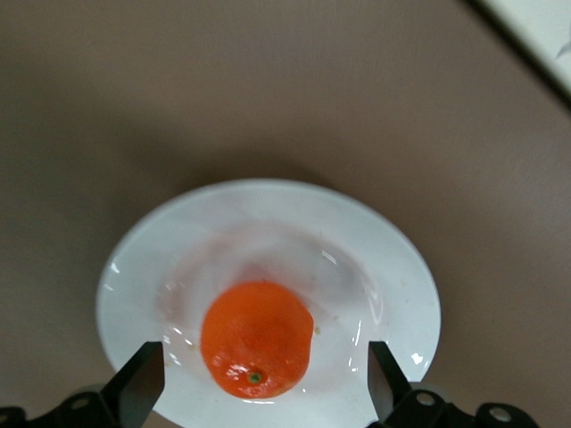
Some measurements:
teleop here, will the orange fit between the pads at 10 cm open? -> yes
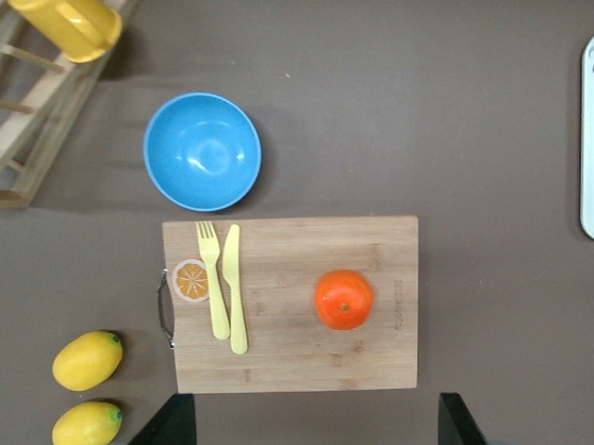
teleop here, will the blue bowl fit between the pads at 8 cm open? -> no
